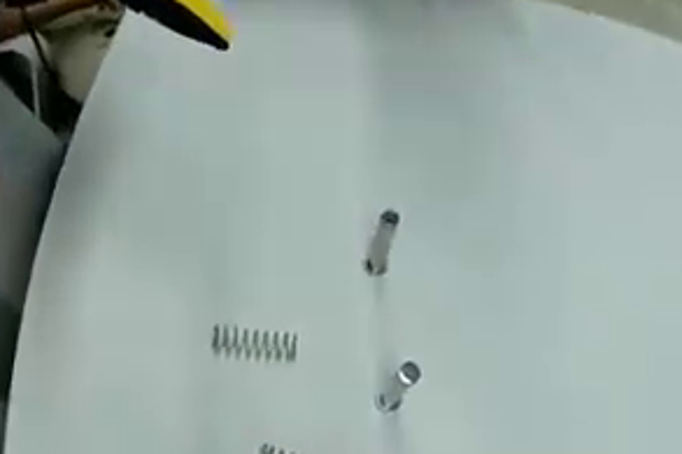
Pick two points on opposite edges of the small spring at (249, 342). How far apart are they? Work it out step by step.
Real size ≈ 5.4 cm
Endpoints: (211, 338), (297, 348)
Size in pixels = √((297 − 211)² + (348 − 338)²) = 87 px
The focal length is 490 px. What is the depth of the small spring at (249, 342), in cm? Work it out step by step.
Depth = focal length × real size ÷ size in pixels = 490 × 5.4 ÷ 87 = 30.4 cm
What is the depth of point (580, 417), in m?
0.296
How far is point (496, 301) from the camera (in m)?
0.331
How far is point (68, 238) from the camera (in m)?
0.326
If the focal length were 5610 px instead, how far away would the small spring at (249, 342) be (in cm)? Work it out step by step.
Depth = focal length × real size ÷ size in pixels = 5610 × 5.4 ÷ 87 = 348.2 cm
